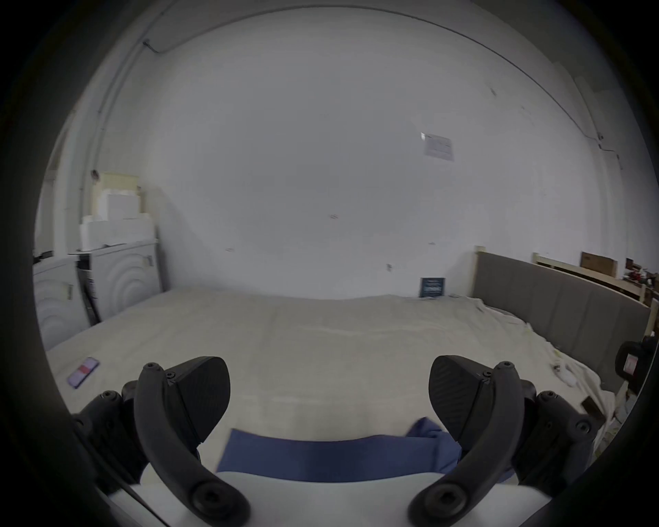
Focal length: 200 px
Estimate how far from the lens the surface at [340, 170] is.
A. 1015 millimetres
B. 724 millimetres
A.

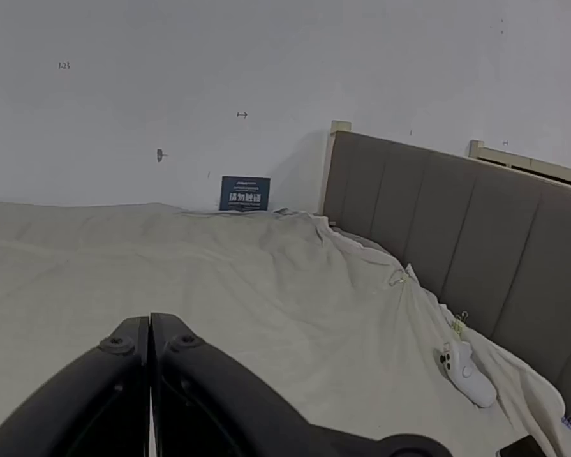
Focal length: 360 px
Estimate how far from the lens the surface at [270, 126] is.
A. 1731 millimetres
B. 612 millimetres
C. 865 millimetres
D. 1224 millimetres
D.

